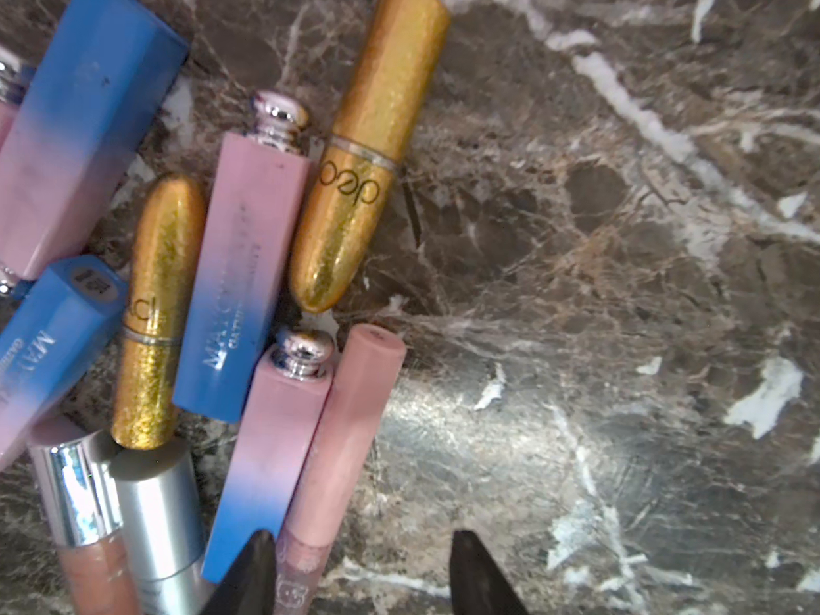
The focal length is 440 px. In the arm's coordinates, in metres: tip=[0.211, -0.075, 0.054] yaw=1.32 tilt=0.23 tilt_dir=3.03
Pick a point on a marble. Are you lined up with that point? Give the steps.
Marble: pixel (686, 269)
Spot straight below the gripper: (367, 460)
Offset right in the image: about 0.088 m
Offset up in the image: about 0.050 m
Image right, in the arm's axes = (cos(yaw), sin(yaw)) = (cos(1.32), sin(1.32)) = (0.248, 0.969)
Image up, in the arm's axes = (-sin(yaw), cos(yaw)) = (-0.969, 0.248)
Move = offset right * image right + offset up * image up = 0.088 * (0.248, 0.969) + 0.050 * (-0.969, 0.248) = (-0.027, 0.098) m
Goal = tip + move = (0.211, -0.075) + (-0.027, 0.098) = (0.184, 0.023) m
Length of the move = sqrt((-0.027)^2 + 0.098^2) = 0.102 m
Lined up (within 0.02 m)? 0.102 >= 0.02, so no
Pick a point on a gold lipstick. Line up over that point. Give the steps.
Gold lipstick: pixel (392, 75)
Spot straight below the gripper: (367, 460)
Offset right in the image: about 0.006 m
Offset up in the image: about 0.094 m
Image right, in the arm's axes = (cos(yaw), sin(yaw)) = (cos(1.32), sin(1.32)) = (0.248, 0.969)
Image up, in the arm's axes = (-sin(yaw), cos(yaw)) = (-0.969, 0.248)
Move = offset right * image right + offset up * image up = 0.006 * (0.248, 0.969) + 0.094 * (-0.969, 0.248) = (-0.090, 0.029) m
Goal = tip + move = (0.211, -0.075) + (-0.090, 0.029) = (0.121, -0.046) m
Length of the move = sqrt((-0.090)^2 + 0.029^2) = 0.095 m
Lined up to begin with (within 0.02 m)? 0.095 >= 0.02, so no
